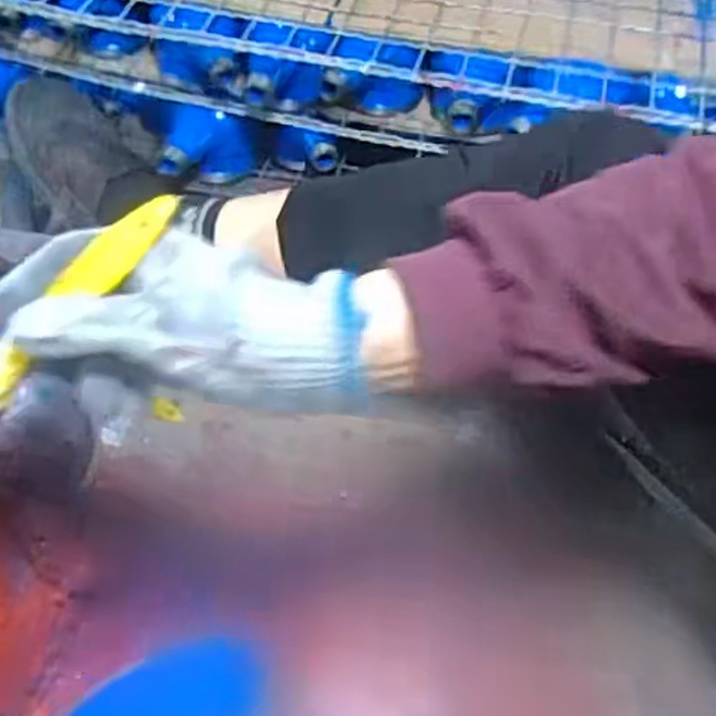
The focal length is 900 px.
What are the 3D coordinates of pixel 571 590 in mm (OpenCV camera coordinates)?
(171, 184, 771)

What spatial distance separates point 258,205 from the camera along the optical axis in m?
0.687

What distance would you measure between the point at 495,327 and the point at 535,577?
45.6 centimetres

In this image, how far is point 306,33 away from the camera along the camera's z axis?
0.686 meters

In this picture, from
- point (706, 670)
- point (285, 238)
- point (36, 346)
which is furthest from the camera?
point (706, 670)

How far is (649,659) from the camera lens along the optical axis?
0.743 m

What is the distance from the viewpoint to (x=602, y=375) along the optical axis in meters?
0.375

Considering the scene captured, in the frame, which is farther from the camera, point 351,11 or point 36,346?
point 351,11

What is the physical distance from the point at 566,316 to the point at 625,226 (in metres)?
0.042

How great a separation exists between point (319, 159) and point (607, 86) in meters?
0.258

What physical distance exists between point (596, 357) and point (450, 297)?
0.064m

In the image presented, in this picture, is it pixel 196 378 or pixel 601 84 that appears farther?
pixel 601 84

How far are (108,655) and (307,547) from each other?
16.8cm

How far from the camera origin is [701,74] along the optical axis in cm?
67.2

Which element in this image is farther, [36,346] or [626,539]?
[626,539]

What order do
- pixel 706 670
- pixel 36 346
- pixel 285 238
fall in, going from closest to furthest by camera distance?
pixel 36 346 < pixel 285 238 < pixel 706 670

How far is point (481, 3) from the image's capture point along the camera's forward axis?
718mm

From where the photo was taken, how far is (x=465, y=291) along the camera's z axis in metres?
0.365

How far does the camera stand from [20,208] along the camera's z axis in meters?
0.845

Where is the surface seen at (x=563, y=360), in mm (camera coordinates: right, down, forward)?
(82, -1, 368)

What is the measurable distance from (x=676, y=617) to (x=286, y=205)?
0.448 meters

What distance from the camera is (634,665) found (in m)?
0.740

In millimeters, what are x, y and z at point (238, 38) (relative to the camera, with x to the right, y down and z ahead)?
(-95, -255, 687)
